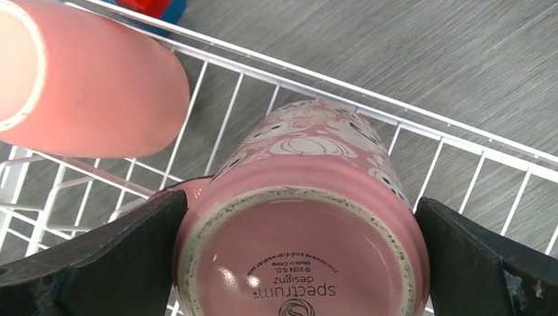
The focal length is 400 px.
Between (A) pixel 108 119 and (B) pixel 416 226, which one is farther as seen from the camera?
(A) pixel 108 119

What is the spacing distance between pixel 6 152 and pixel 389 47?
0.329 metres

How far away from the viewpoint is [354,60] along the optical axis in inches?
11.24

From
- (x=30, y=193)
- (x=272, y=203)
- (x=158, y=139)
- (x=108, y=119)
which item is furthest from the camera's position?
(x=30, y=193)

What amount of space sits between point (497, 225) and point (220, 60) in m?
0.218

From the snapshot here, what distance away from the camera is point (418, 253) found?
0.357 feet

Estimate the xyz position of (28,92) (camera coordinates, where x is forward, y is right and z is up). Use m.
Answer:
(0.174, -0.104, 0.028)

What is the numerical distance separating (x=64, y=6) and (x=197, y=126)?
13.3 centimetres

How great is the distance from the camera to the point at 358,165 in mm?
117

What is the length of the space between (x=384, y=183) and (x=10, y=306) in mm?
91

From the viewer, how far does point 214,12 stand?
1.016 ft

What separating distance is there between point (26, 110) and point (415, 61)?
232mm

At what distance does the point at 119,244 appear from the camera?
0.321 ft

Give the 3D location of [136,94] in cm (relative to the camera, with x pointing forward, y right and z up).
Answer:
(21.4, -7.4, 3.3)

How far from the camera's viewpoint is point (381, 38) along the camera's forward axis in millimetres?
281

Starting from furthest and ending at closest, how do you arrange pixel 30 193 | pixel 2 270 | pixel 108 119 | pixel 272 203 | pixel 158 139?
1. pixel 30 193
2. pixel 158 139
3. pixel 108 119
4. pixel 272 203
5. pixel 2 270

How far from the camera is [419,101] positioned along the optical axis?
0.275 m

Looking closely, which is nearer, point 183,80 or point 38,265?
point 38,265

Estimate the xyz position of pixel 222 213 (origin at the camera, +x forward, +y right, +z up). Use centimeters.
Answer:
(11.0, -1.5, -1.5)

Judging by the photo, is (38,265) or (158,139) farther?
(158,139)

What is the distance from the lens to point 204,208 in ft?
0.372

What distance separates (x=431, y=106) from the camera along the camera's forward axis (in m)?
0.273

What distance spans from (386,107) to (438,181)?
6.4 centimetres
